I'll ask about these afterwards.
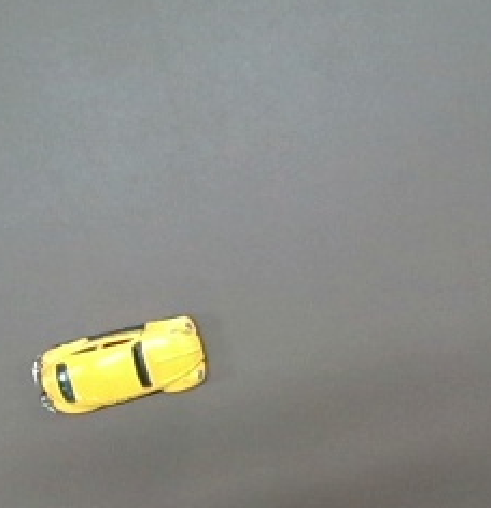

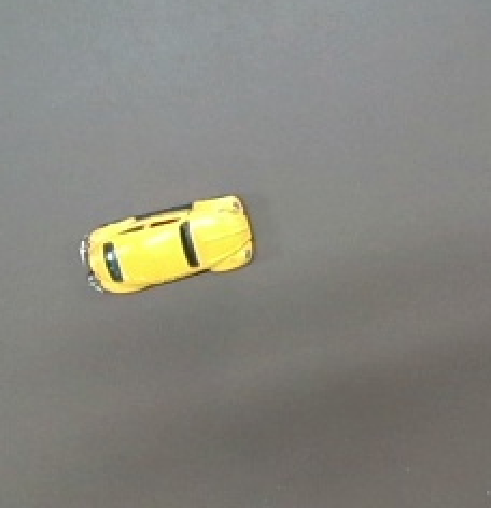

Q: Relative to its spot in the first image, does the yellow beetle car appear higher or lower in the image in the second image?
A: higher
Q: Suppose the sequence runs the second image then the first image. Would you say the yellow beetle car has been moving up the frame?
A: no
